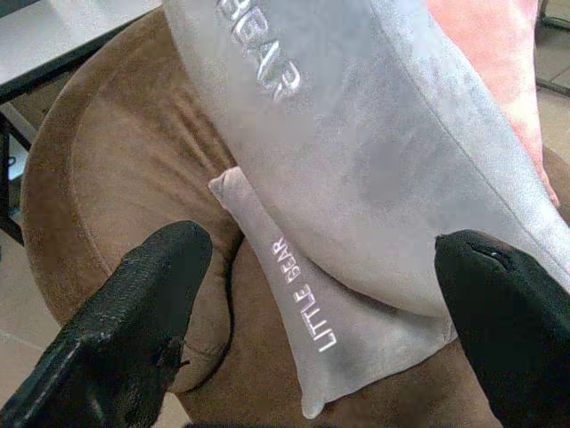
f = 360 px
pixel [218, 209] camera depth: 639 mm
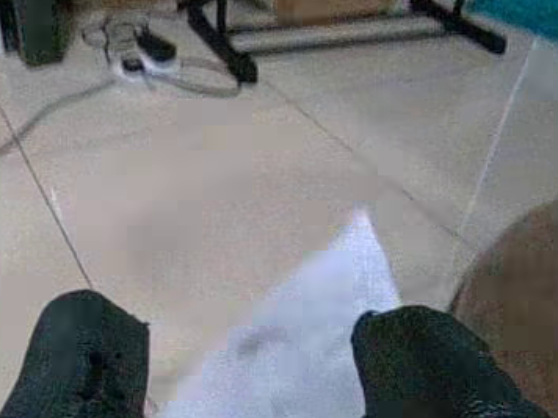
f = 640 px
pixel [104, 360] camera depth: 71 mm
